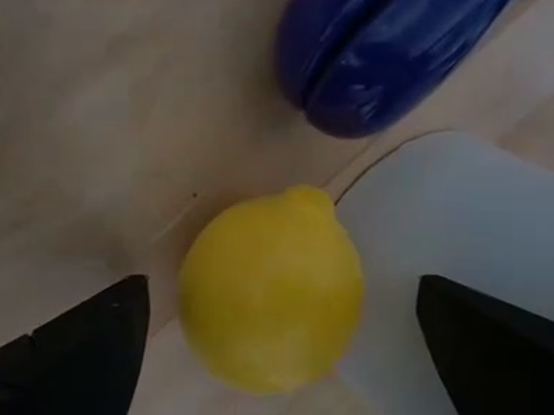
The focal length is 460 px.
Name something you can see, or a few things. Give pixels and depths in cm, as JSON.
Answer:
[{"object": "purple toy", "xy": [396, 33], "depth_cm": 8.3}, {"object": "yellow toy lemon", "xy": [268, 315], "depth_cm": 9.5}]

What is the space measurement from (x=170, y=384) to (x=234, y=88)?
0.100m

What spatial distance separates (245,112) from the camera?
11.0 centimetres

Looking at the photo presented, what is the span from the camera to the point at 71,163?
0.092 m

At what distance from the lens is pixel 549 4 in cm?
15.5

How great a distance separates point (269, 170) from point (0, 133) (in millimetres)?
65

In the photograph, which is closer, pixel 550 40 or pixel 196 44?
pixel 196 44

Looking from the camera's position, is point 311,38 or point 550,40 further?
point 550,40

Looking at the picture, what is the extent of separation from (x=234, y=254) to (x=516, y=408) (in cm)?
5.7

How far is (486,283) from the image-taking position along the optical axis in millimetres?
107

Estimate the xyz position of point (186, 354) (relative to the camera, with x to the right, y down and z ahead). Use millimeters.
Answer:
(-30, 48, 146)

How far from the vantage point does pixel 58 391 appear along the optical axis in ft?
0.205

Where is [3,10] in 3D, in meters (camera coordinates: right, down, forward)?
(-0.045, -0.032, 0.073)

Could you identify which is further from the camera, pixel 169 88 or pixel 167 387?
pixel 167 387

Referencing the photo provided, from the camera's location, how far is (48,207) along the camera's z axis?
94 mm

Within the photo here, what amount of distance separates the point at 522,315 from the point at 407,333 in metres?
0.038

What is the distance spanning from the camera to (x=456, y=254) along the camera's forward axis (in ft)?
0.374

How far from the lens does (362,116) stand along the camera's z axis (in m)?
0.096
